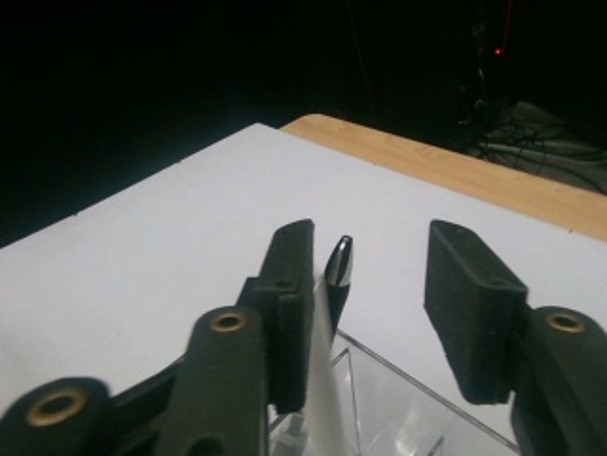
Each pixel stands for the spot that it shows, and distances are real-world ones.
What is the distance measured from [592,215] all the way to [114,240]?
444mm

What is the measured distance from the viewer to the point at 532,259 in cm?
30.6

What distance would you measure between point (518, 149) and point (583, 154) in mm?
251

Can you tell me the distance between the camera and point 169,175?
0.48m

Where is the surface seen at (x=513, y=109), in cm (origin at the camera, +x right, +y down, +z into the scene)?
(105.7, -59.8, 201.2)

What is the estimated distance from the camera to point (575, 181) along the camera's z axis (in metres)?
1.51

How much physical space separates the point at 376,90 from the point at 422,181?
1.20 m

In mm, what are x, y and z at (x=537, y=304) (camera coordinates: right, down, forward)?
(161, 53, 273)

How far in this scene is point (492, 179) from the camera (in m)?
0.43

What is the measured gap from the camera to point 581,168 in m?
1.58

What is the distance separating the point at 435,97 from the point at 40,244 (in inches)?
56.30

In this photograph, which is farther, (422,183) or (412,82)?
(412,82)

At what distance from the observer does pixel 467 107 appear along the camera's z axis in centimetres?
167.3

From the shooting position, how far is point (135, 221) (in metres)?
0.42

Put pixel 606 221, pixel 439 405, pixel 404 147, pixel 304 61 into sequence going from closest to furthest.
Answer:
pixel 439 405, pixel 606 221, pixel 404 147, pixel 304 61

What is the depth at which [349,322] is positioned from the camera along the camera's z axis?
28.5 centimetres

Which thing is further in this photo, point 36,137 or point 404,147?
point 36,137

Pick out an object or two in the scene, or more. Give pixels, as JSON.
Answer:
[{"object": "white pen", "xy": [329, 380]}]
